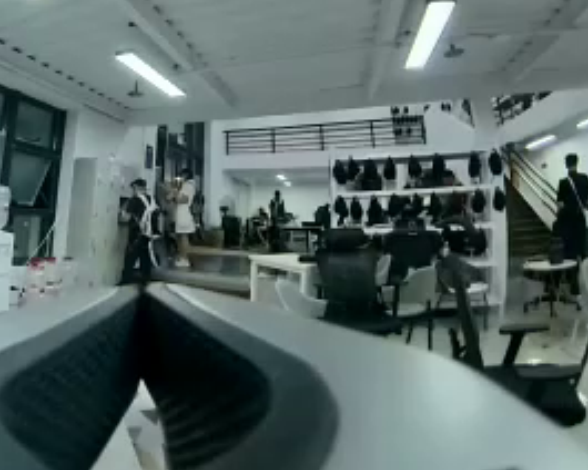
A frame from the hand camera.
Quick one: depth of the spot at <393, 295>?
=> 2.726 meters.
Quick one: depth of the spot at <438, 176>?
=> 4.010 meters.
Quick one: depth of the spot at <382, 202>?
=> 4.141 meters.
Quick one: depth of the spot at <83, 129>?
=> 3.742 meters.
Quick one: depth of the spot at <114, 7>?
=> 2.001 meters.
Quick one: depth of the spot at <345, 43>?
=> 3.208 meters.
